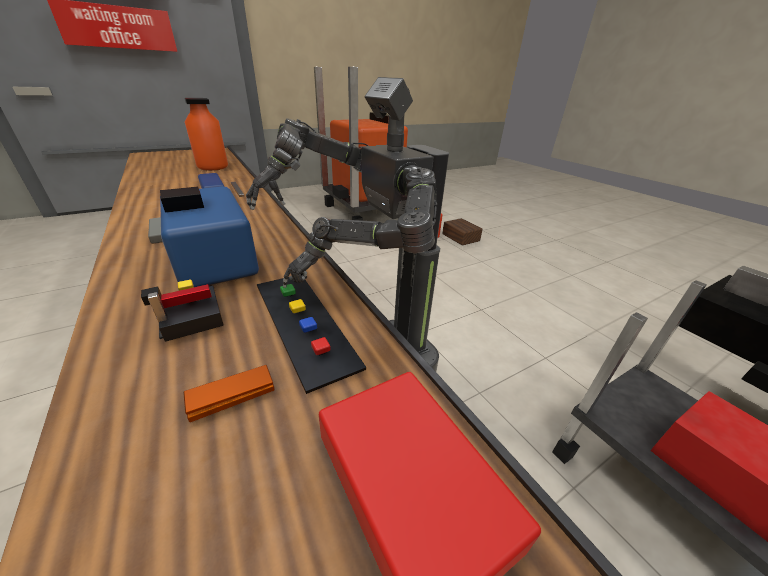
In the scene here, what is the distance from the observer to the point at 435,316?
2.49 m

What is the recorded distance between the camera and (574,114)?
24.337ft

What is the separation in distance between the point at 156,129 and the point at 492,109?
573.3 cm

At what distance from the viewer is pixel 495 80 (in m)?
6.11

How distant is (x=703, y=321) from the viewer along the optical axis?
5.472 ft

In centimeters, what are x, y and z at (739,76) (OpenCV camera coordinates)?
(568.3, -338.1, 516.8)

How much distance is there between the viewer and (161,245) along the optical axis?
1366mm

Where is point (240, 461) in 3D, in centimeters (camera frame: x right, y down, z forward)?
(-27.7, 33.4, 62.3)

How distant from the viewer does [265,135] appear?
4619 mm

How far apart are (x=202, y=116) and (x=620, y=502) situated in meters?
3.23

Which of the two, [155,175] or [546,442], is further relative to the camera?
[155,175]

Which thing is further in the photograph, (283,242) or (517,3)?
(517,3)

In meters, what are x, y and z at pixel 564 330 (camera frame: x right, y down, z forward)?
(1.345, 0.317, 2.409)

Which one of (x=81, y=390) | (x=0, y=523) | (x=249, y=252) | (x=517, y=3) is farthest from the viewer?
(x=517, y=3)

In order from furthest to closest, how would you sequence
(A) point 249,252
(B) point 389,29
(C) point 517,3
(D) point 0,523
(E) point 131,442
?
(C) point 517,3 → (B) point 389,29 → (D) point 0,523 → (A) point 249,252 → (E) point 131,442

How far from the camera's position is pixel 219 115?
13.528ft

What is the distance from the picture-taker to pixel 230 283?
3.748 ft

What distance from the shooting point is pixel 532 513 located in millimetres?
566

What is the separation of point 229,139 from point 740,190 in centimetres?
817.5

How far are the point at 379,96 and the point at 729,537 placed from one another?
72.73 inches

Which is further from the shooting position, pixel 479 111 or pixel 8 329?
pixel 479 111

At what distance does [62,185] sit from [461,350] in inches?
187.14

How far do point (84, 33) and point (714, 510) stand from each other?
18.260 feet
